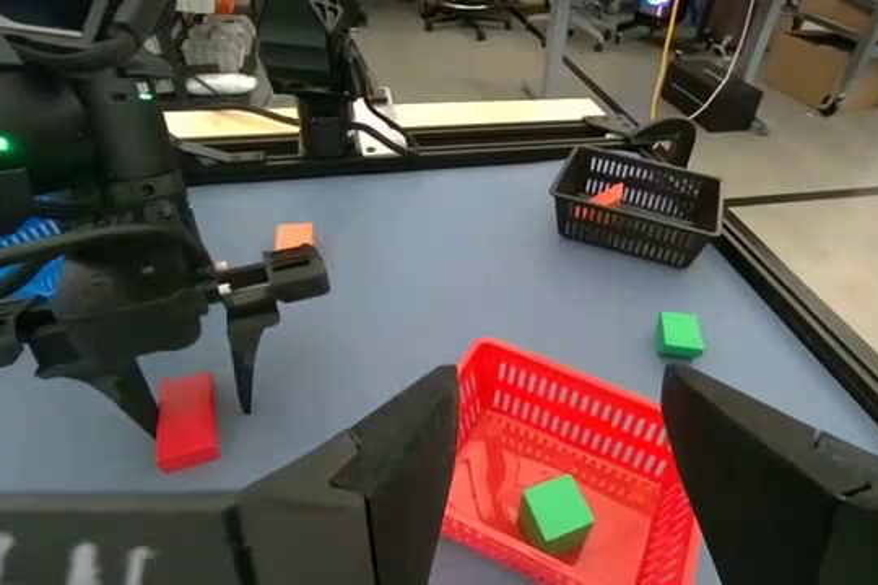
To get to the red block at (187, 424) in this view, which way must the green block at (556, 517) slide, left or right?
Answer:
Left.
From the camera's view, does the red block at (187, 424) sit to the right or to the left of the red tray at (552, 423)?
Answer:
Left.
Picture-wise, does getting the red block at (187, 424) to the green block at (556, 517) require moving it down or up?
Answer:
Down.
Toward the green block at (556, 517), does the red tray at (552, 423) need to move up or down in the image?
Answer:
Down.
